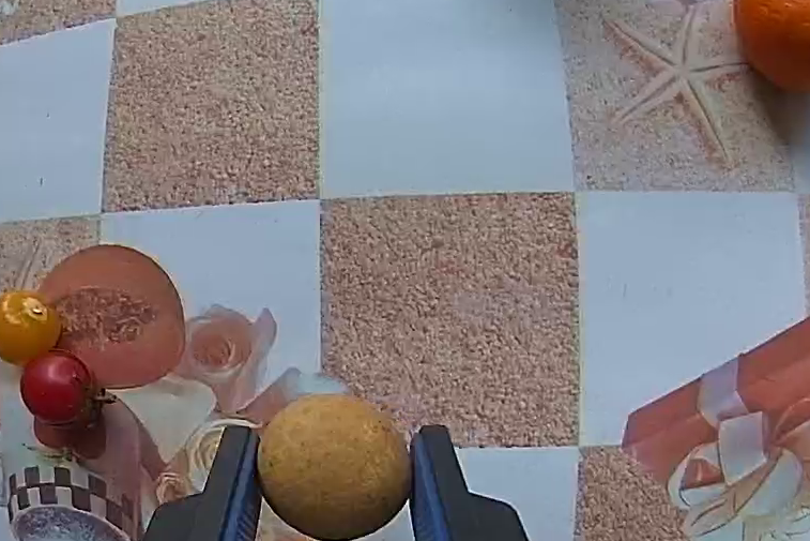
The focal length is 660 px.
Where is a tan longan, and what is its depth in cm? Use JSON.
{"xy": [335, 478], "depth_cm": 10.1}
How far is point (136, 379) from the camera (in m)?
0.179
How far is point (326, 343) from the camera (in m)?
0.169
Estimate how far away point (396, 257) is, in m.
0.167
